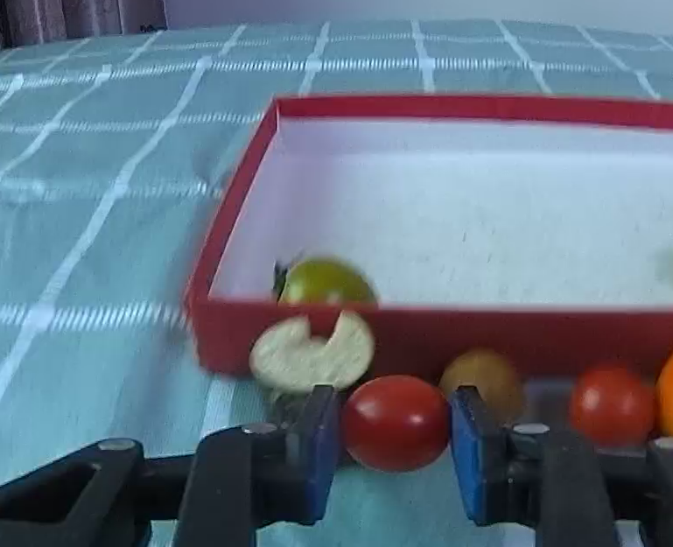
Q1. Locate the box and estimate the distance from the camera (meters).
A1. x=574, y=335, 0.198 metres

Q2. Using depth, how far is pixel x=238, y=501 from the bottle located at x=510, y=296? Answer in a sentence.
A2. The camera can't see the bottle from here.

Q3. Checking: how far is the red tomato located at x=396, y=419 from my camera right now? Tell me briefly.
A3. Approximately 0.140 metres.

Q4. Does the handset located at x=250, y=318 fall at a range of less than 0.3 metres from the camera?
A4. I can't find the handset in this picture.

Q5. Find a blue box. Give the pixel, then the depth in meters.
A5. I can't find the blue box in this picture.

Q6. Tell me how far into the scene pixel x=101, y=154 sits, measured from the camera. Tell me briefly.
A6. Roughly 0.385 metres.

